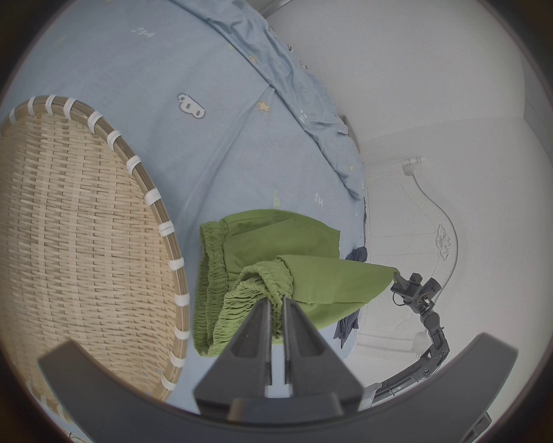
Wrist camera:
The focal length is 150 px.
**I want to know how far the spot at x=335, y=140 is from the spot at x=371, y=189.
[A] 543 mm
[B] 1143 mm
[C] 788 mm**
[C]

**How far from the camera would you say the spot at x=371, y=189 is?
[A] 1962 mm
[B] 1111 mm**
[B]

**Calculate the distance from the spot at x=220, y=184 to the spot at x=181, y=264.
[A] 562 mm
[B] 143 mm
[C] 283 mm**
[B]

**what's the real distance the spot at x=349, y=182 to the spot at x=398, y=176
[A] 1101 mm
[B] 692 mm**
[B]

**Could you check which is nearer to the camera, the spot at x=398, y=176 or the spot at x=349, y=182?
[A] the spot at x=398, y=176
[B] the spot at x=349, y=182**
[B]

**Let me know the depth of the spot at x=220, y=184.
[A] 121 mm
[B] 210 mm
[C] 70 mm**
[B]

